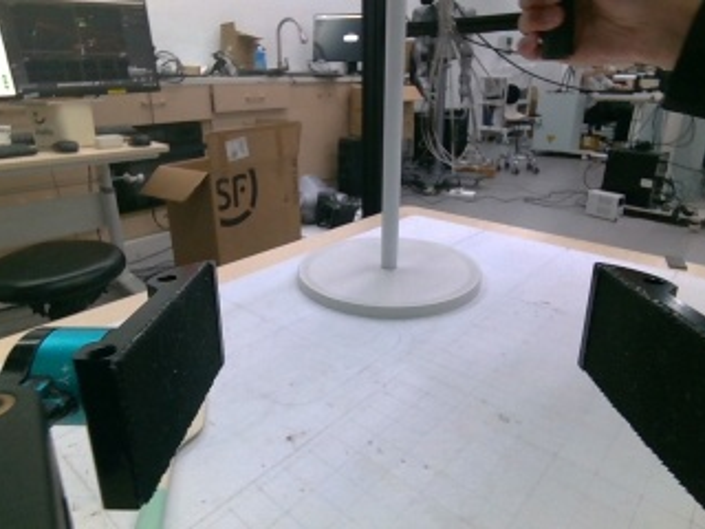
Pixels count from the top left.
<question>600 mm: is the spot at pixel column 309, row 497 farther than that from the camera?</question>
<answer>Nope.</answer>
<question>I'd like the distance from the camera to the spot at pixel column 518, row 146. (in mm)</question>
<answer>Depth: 4727 mm.</answer>
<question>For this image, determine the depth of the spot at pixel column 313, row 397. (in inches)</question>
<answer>The depth is 13.8 in.</answer>
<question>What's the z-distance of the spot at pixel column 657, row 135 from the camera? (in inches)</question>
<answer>122.8 in or so.</answer>
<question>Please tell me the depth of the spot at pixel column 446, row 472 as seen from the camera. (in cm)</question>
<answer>The depth is 28.3 cm.</answer>
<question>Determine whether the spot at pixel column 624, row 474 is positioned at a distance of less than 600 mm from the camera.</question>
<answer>Yep.</answer>
